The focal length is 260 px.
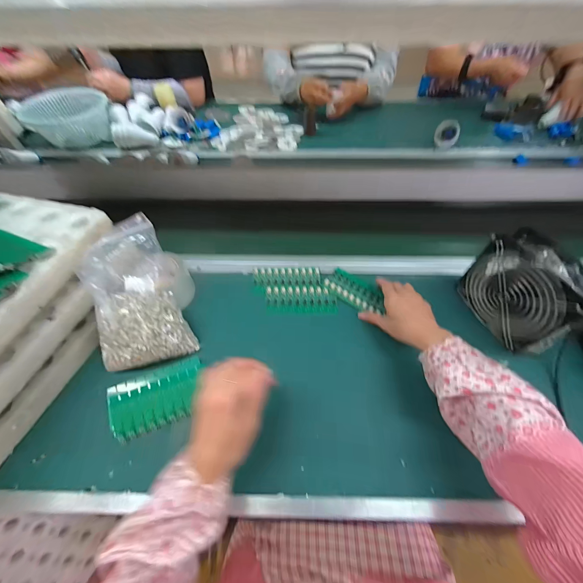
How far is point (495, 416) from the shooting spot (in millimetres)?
279

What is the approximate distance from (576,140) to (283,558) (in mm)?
1416

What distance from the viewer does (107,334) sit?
0.38 metres

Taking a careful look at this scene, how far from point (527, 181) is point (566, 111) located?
1.336 ft

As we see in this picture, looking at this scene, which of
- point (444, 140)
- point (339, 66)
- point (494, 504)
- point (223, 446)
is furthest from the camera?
point (339, 66)

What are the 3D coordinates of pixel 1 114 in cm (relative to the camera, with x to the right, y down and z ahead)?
(-88.4, -53.8, 79.0)

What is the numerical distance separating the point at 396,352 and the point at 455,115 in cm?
97.7

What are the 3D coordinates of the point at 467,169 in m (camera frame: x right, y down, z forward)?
(0.556, -0.386, 0.819)

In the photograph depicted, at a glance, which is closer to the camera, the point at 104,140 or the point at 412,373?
the point at 412,373

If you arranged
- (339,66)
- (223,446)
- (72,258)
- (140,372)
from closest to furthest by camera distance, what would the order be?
(223,446)
(72,258)
(140,372)
(339,66)

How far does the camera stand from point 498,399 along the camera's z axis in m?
0.28

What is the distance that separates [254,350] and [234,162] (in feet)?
1.72

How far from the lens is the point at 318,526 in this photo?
0.45 m

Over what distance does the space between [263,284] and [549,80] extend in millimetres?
1363

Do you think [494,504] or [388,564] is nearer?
[494,504]

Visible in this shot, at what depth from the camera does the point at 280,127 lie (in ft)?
2.96

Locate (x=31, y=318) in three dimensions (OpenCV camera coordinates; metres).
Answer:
(-0.356, 0.037, 0.355)

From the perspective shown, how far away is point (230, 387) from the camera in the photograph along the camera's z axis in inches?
11.59

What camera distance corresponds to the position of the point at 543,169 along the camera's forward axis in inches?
28.77

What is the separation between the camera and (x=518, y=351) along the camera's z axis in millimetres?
425

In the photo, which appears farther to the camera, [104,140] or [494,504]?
[104,140]

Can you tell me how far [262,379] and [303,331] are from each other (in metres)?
0.20

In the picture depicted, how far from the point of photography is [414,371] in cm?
42.2
